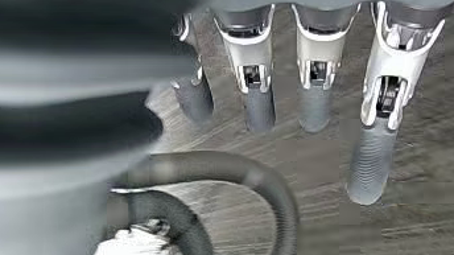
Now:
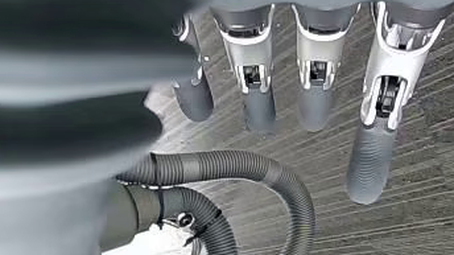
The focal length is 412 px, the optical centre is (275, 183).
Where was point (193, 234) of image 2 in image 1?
[167, 241]
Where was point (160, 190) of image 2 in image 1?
[129, 194]
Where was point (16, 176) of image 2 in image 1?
on the gripper
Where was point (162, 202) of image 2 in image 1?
[132, 207]
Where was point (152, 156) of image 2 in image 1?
hidden
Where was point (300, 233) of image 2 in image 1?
[283, 237]
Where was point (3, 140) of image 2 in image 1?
on the gripper
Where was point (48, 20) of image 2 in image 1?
on the gripper
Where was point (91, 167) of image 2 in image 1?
on the gripper
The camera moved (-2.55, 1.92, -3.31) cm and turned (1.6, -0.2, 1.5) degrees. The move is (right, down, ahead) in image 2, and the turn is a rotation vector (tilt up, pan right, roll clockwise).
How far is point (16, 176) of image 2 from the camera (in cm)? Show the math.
Same point in image 1: it moves with the camera, so can't triangulate
Estimated depth ≈ 5.1 cm
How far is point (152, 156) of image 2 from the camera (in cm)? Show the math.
Same point in image 1: hidden, so can't triangulate
Estimated depth ≈ 46.7 cm
